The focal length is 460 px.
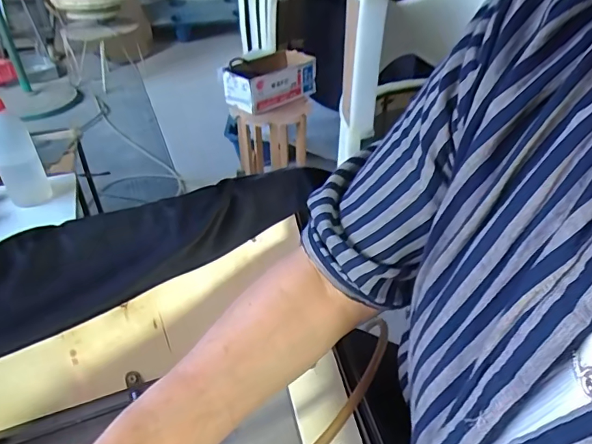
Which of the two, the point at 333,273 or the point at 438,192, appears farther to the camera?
the point at 333,273

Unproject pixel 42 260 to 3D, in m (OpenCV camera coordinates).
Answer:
(-0.197, 0.030, 0.354)

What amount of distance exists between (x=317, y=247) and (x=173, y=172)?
1.341 metres

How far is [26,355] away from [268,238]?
0.220 meters

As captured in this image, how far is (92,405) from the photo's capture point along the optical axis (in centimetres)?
39.0

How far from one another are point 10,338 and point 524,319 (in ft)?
1.159

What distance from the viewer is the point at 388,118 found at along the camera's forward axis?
1263 millimetres

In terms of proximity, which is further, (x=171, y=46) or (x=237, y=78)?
(x=171, y=46)

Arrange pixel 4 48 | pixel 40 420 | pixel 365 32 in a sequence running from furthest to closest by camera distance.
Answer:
pixel 4 48 → pixel 365 32 → pixel 40 420

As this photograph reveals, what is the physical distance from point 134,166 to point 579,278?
5.029 feet

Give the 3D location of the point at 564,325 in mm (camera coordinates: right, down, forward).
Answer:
(101, 39, 171)

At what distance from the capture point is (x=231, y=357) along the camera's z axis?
12.25 inches

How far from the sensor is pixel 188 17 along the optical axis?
2086mm

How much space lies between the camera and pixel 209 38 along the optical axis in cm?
222.7

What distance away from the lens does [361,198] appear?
30.6cm

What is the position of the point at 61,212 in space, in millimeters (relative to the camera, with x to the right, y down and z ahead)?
(-433, -17, 842)

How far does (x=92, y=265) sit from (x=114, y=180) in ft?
3.983

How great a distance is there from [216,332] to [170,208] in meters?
0.117

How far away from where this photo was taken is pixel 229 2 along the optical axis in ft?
7.318

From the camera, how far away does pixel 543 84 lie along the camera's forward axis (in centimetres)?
19.5

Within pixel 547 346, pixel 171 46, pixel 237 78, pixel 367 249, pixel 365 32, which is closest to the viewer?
pixel 547 346

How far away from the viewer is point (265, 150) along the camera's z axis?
1554 mm
